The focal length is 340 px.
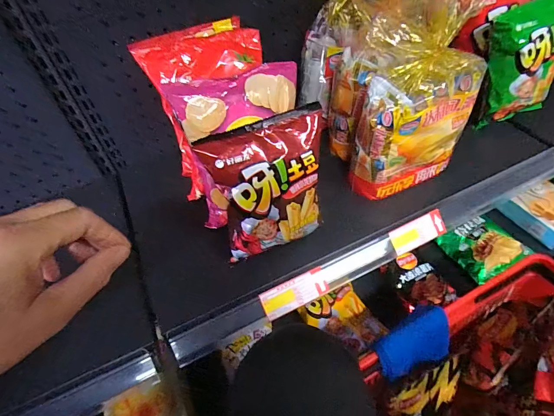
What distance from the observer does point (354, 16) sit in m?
0.525

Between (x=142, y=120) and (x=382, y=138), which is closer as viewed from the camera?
(x=382, y=138)

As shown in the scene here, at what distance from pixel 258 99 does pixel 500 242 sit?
661mm

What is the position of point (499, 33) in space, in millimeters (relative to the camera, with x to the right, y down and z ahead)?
(337, -264, 509)

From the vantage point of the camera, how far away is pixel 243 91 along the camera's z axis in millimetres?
410

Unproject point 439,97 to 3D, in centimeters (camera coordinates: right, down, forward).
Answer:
(20.5, -13.9, 42.5)

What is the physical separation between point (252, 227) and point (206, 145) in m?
0.110

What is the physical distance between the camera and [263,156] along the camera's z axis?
367 millimetres

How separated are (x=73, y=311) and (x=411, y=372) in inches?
19.42

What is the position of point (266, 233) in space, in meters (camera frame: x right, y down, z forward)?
(-0.013, 0.032, 0.420)

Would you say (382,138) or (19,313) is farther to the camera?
(382,138)

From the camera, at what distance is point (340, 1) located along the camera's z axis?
1.689 feet

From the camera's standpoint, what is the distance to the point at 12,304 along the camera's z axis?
0.599ft

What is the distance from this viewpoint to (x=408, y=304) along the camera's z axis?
0.685m

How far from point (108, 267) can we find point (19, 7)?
389 millimetres

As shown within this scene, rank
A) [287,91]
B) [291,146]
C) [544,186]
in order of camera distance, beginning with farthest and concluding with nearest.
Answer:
[544,186] → [287,91] → [291,146]

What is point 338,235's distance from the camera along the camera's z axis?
2.563 feet

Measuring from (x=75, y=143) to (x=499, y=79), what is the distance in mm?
692

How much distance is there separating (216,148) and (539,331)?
0.549 metres

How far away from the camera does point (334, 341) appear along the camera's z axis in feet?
2.168

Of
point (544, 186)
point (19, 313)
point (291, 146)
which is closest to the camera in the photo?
point (19, 313)

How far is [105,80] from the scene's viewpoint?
50.6 centimetres

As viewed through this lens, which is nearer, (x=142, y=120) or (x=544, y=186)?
(x=142, y=120)
